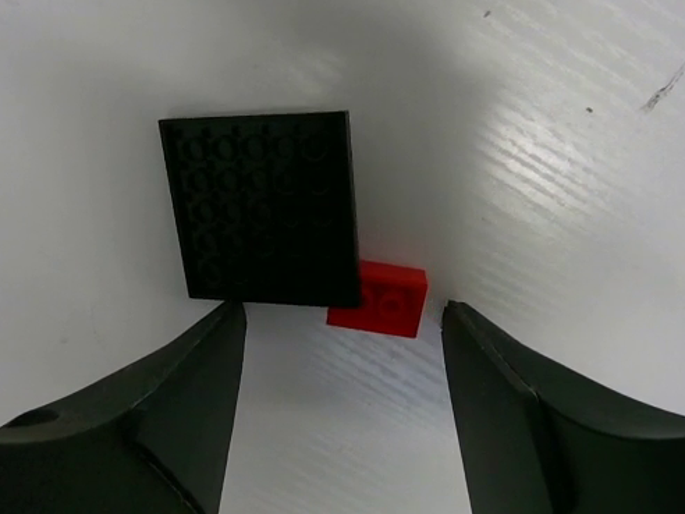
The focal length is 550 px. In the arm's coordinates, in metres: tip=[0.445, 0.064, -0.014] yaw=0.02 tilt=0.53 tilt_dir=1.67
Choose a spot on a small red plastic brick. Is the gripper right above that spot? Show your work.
Small red plastic brick: at (378, 298)
Where the gripper would land: (342, 314)
Error right in the image: about 0.009 m
Error up in the image: about 0.008 m
Image right, in the arm's axes = (cos(yaw), sin(yaw)) = (cos(0.02), sin(0.02)) = (1.000, 0.020)
Image up, in the arm's axes = (-sin(yaw), cos(yaw)) = (-0.020, 1.000)
Move = error right * image right + error up * image up = 0.009 * (1.000, 0.020) + 0.008 * (-0.020, 1.000) = (0.009, 0.008) m
New position = tip + move = (0.445, 0.064) + (0.009, 0.008) = (0.454, 0.072) m
Distance to move = sqrt(0.009^2 + 0.008^2) = 0.012 m
Lined up (within 0.02 m)? 0.012 < 0.02, so yes
